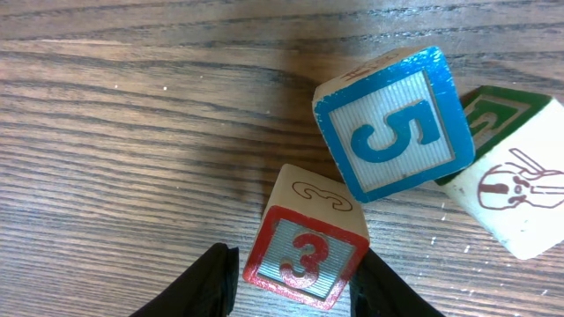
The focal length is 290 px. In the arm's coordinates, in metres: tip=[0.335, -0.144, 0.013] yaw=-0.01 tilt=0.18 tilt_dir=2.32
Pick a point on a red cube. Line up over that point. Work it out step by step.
Red cube: at (303, 255)
Where the gripper would land: (280, 260)
Error right in the image ≈ 0.008 m
Error up in the image ≈ 0.010 m
Image right, in the arm's axes = (cos(yaw), sin(yaw)) = (cos(-0.01), sin(-0.01)) = (1.000, -0.010)
Image up, in the arm's axes = (-sin(yaw), cos(yaw)) = (0.010, 1.000)
Move = error right × image right + error up × image up = 0.008 × (1.000, -0.010) + 0.010 × (0.010, 1.000) = (0.008, 0.010) m
Target = tip + move = (0.335, -0.144) + (0.008, 0.010) = (0.343, -0.134) m
Distance to move = √(0.008² + 0.010²) = 0.013 m
Lined up before the move (within 0.02 m)? 0.013 < 0.02, so yes
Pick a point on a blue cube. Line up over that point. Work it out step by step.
Blue cube: at (393, 128)
Where the gripper would land: (280, 260)
Error right in the image ≈ 0.028 m
Error up in the image ≈ 0.048 m
Image right, in the arm's axes = (cos(yaw), sin(yaw)) = (cos(-0.01), sin(-0.01)) = (1.000, -0.010)
Image up, in the arm's axes = (-sin(yaw), cos(yaw)) = (0.010, 1.000)
Move = error right × image right + error up × image up = 0.028 × (1.000, -0.010) + 0.048 × (0.010, 1.000) = (0.028, 0.048) m
Target = tip + move = (0.335, -0.144) + (0.028, 0.048) = (0.363, -0.096) m
Distance to move = √(0.028² + 0.048²) = 0.056 m
Lined up before the move (within 0.02 m)? 0.056 ≥ 0.02, so no
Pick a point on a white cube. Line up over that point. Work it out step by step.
White cube: at (516, 194)
Where the gripper would land: (280, 260)
Error right in the image ≈ 0.058 m
Error up in the image ≈ 0.034 m
Image right, in the arm's axes = (cos(yaw), sin(yaw)) = (cos(-0.01), sin(-0.01)) = (1.000, -0.010)
Image up, in the arm's axes = (-sin(yaw), cos(yaw)) = (0.010, 1.000)
Move = error right × image right + error up × image up = 0.058 × (1.000, -0.010) + 0.034 × (0.010, 1.000) = (0.058, 0.033) m
Target = tip + move = (0.335, -0.144) + (0.058, 0.033) = (0.393, -0.111) m
Distance to move = √(0.058² + 0.033²) = 0.067 m
Lined up before the move (within 0.02 m)? 0.067 ≥ 0.02, so no
